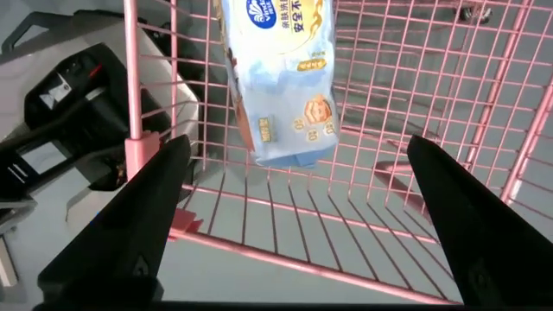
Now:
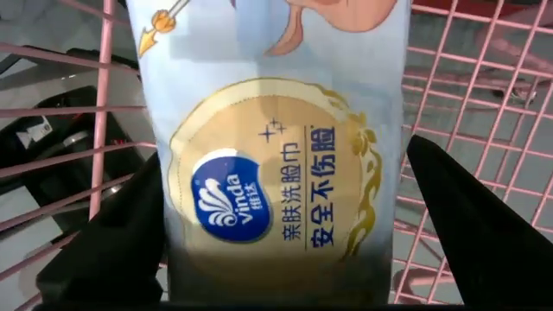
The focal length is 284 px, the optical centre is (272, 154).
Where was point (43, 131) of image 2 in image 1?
[64, 91]
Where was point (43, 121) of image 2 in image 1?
[62, 82]
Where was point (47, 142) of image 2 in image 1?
[70, 100]
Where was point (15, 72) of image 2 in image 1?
[29, 39]
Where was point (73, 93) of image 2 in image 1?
[86, 52]
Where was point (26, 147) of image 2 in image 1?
[50, 107]
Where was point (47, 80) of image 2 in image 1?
[61, 42]
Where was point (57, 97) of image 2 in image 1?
[72, 57]
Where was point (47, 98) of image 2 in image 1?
[64, 58]
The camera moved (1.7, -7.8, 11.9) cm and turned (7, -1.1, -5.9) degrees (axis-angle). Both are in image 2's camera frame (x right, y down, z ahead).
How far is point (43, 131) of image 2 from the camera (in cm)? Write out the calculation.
In image 1: (64, 91)
Lens distortion: small
With the camera's turn undone = (64, 91) rotated by (-7, 1.1, 5.9) degrees = (82, 107)
Disparity in x = 82 - 43 = 39 px
Pixels from centre = 82 - 272 = -190 px
Depth = (focal length · move right - pixels from centre · move ahead) / disparity = (284 · 1.7 - (-190) · 11.9) / 39 = (482.8 - (-2261)) / 39 = 2743.8 / 39 = 70.4 cm
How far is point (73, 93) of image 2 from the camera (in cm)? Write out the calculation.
In image 1: (86, 52)
Lens distortion: small
With the camera's turn undone = (86, 52) rotated by (-7, 1.1, 5.9) degrees = (110, 73)
Disparity in x = 110 - 73 = 37 px
Pixels from centre = 110 - 272 = -162 px
Depth = (focal length · move right - pixels from centre · move ahead) / disparity = (284 · 1.7 - (-162) · 11.9) / 37 = (482.8 - (-1927.8)) / 37 = 2410.6 / 37 = 65.2 cm
